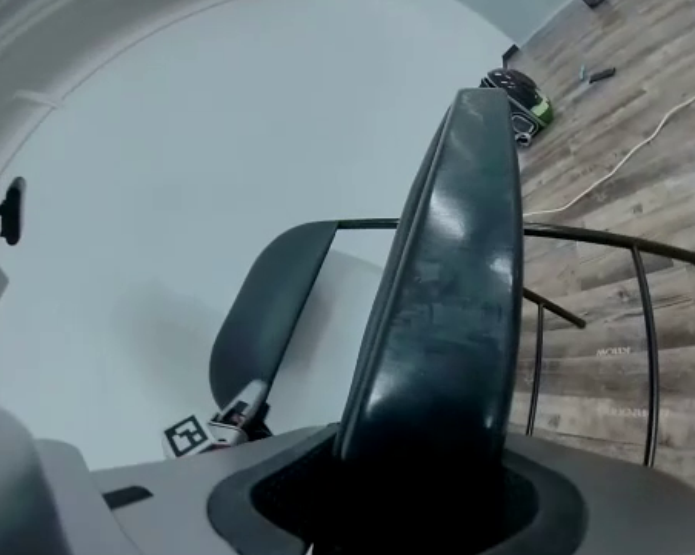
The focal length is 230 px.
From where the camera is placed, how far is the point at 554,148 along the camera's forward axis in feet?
2.452

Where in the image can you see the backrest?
[269,315]

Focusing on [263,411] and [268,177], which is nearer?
[263,411]

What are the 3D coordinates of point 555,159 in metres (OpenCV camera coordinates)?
(0.865, -0.553, 0.718)

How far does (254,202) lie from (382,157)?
1.474 feet

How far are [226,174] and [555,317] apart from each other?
1.016 m

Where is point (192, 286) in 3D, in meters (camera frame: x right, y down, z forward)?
(-0.376, 0.014, 0.529)

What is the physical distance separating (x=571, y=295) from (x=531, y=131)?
99.1cm

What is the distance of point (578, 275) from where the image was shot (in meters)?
0.460

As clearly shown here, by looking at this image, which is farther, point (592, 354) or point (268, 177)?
point (268, 177)

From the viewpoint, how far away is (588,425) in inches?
10.47

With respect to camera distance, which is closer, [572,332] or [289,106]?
[572,332]

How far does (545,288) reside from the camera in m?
0.563

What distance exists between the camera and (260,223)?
0.615m

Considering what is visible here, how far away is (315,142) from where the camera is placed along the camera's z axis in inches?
29.12

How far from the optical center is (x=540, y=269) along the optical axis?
0.608m

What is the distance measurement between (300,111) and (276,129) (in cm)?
13.5

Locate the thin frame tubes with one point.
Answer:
(646, 315)

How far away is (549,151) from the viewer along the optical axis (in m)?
0.774
